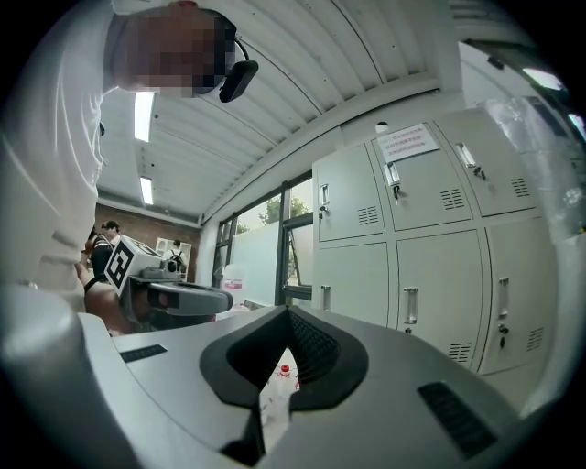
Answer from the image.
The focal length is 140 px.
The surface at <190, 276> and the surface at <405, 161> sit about 499.8 cm from each other.
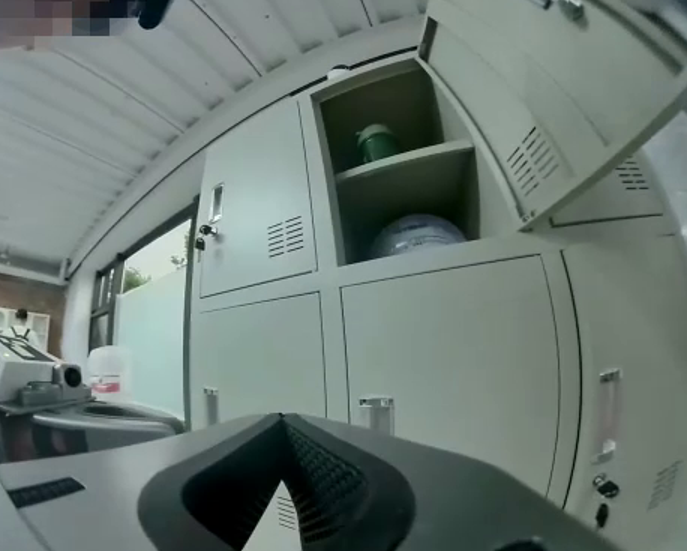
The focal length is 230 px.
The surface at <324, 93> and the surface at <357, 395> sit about 58.8 cm from each other.
